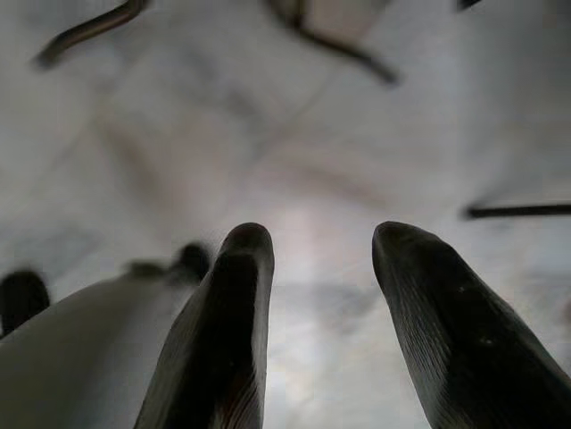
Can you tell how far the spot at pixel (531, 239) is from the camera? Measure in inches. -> about 30.9 in
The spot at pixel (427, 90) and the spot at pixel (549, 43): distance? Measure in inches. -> about 12.7 in
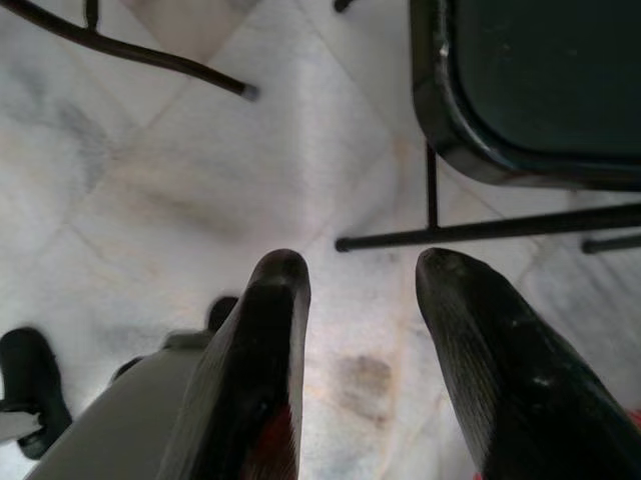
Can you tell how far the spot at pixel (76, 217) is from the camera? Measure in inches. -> about 24.9 in
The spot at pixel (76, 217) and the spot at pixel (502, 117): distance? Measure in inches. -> about 24.8 in
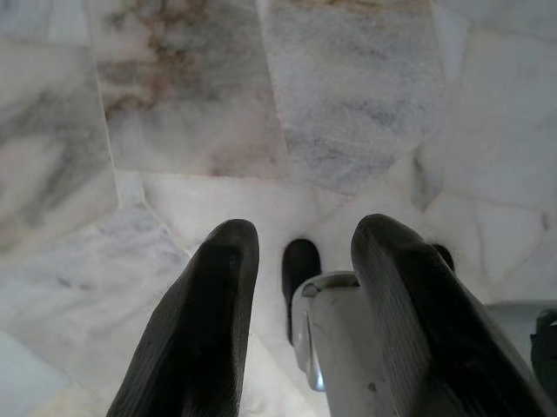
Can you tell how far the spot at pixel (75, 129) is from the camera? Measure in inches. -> about 25.8 in
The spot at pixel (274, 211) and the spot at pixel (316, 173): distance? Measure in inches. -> about 4.2 in
